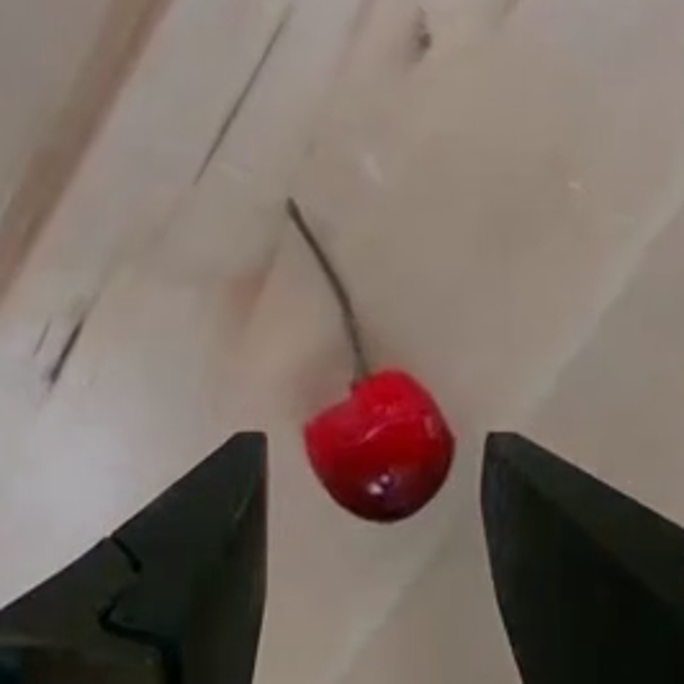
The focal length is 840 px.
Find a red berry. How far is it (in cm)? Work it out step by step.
Position in the image: (379, 441)
Edge pixels: (328, 490), (439, 407)
Apparent size = sqrt((439 - 328)^2 + (490 - 407)^2) = 139 px
Physical size ≈ 2.1 cm
Depth = focal length * physical size / apparent size = 840 * 2.1 / 139 = 12.7 cm
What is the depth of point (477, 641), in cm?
15.8
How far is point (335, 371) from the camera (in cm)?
13.7
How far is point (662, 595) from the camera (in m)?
0.064
